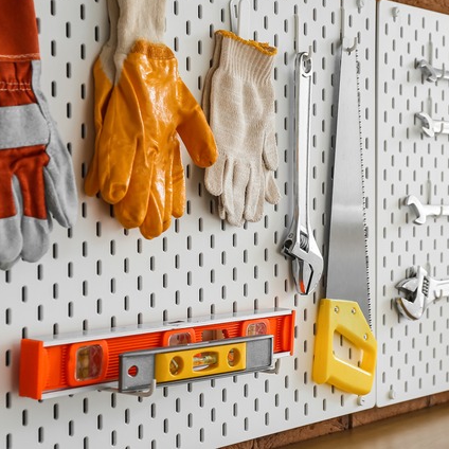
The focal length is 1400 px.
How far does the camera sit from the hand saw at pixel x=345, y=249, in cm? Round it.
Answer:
It's roughly 189 cm from the lens.
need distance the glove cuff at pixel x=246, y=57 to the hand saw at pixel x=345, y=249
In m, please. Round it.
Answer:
Best guess: 0.31 m.
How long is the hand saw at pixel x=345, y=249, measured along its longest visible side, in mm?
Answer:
Best guess, 461 mm.
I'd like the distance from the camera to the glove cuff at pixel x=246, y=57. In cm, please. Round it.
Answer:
It's 174 cm away.
